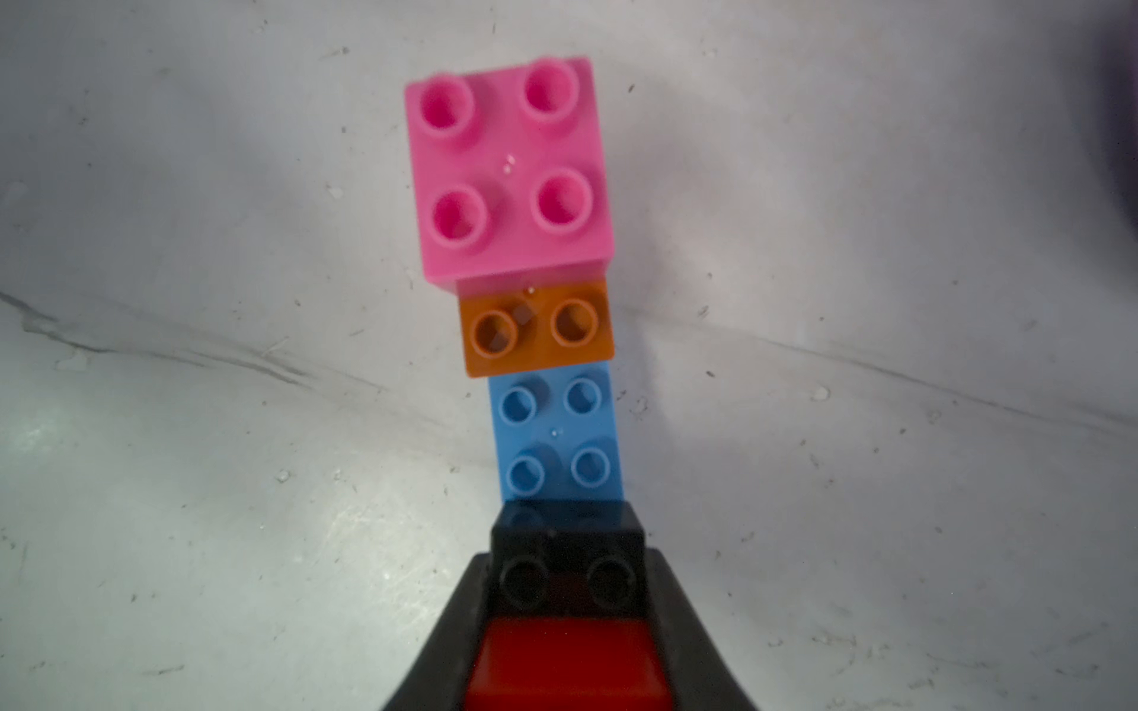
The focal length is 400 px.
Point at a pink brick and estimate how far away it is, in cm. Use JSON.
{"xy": [510, 165], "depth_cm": 6.6}
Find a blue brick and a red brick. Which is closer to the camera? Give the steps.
Blue brick: at (556, 431), depth ~ 10.0 cm
Red brick: at (568, 666), depth ~ 6.6 cm
Depths: 6.6 < 10.0
Closer: red brick
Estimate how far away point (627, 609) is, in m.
0.078
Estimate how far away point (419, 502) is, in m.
0.122
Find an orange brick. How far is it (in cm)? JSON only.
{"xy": [539, 336], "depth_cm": 8.3}
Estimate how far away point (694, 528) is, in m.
0.119
